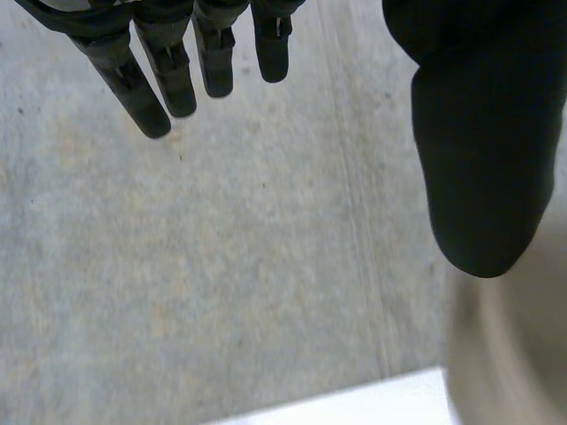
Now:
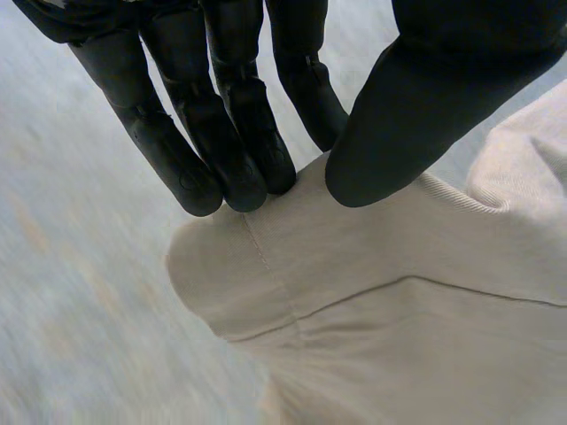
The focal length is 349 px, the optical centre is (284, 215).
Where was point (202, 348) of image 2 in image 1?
[210, 223]
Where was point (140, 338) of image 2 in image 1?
[149, 182]
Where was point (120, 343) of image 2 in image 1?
[127, 178]
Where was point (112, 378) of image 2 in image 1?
[105, 210]
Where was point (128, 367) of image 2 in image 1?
[125, 206]
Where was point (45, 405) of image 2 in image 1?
[30, 204]
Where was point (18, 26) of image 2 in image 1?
out of view
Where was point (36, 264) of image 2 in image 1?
[74, 56]
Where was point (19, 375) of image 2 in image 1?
[16, 163]
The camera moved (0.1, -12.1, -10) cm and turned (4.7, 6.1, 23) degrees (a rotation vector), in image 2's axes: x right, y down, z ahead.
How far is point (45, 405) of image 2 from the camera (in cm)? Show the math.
Match in image 1: (30, 204)
Lens distortion: small
Corrected for the turn = (30, 204) rotated by (-4.7, -6.1, -23) degrees = (-11, 351)
Shift in x = -11 - 45 = -56 px
Pixels from centre = -11 - 284 = -295 px
Depth = (focal length × move right - pixels from centre × move ahead) / shift = (349 × 0.1 - (-295) × (-10)) / (-56) = (34.9 - 2950) / (-56) = -2915.1 / (-56) = 52.1 cm
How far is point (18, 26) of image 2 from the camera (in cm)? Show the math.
Match in image 1: out of view, so can't triangulate
Depth by eye ≈ 62.3 cm
